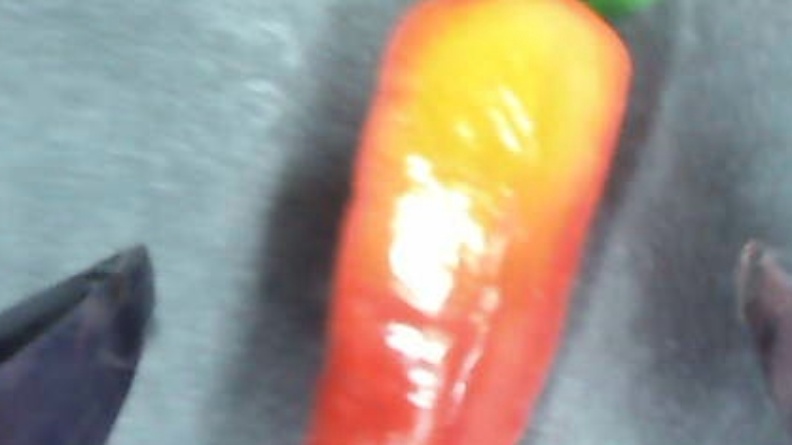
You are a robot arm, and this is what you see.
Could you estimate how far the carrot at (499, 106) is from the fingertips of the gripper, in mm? 29 mm
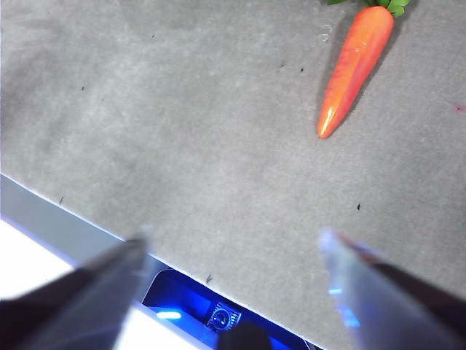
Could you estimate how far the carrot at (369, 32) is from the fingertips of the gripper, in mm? 281 mm
